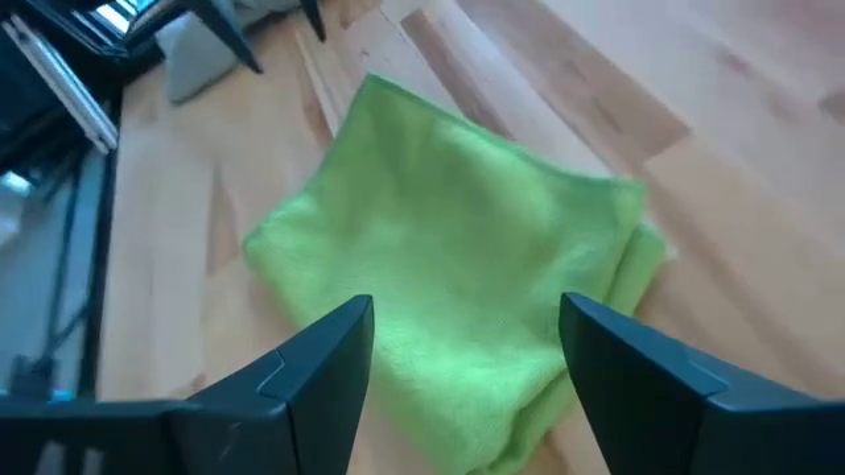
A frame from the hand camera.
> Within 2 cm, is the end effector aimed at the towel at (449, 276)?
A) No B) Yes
A
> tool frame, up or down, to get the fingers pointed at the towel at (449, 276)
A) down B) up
A
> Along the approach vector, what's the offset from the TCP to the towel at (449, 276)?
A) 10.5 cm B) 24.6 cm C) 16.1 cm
A
